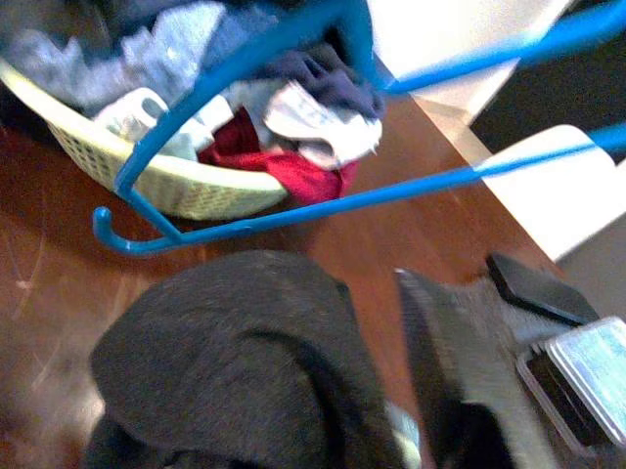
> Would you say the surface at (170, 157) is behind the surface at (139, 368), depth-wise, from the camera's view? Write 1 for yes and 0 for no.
1
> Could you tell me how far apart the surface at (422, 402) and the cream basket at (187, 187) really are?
8.8 inches
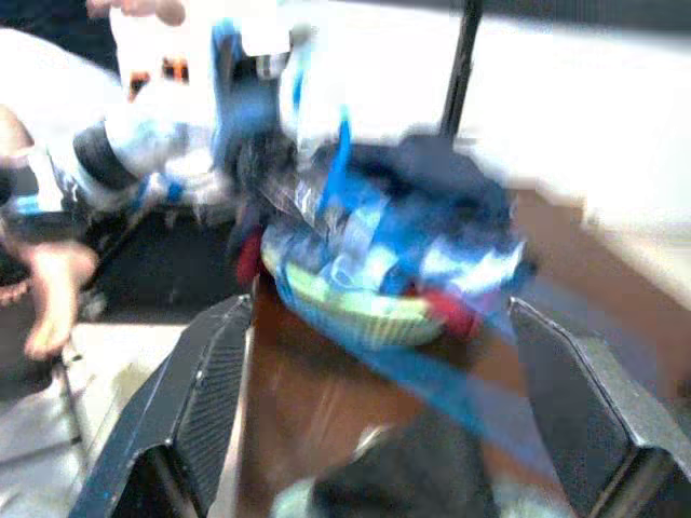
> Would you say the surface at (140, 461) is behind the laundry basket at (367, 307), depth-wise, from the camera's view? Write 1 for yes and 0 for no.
0
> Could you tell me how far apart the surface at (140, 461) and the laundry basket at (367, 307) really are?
14.0 inches
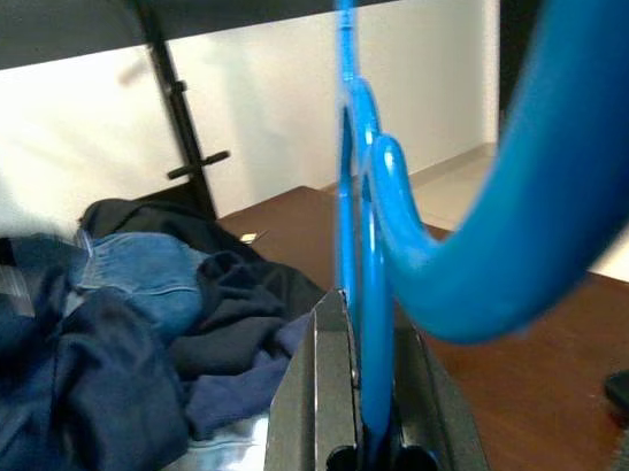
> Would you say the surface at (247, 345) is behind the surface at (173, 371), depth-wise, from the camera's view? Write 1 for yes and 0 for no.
1
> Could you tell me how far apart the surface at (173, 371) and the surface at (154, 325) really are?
1.7 inches
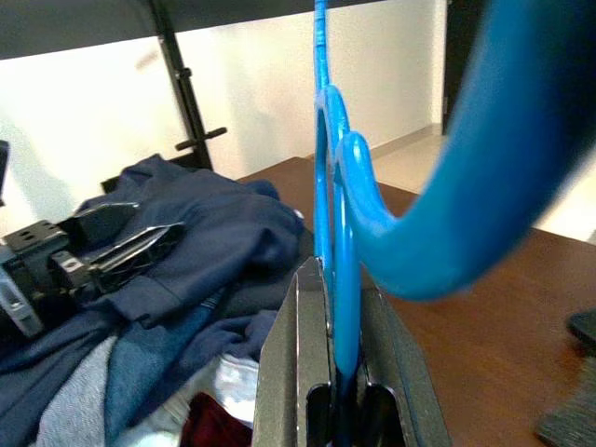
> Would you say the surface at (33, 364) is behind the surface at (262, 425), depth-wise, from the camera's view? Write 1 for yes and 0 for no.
1
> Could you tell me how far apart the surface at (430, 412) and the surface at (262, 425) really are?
1.1 inches
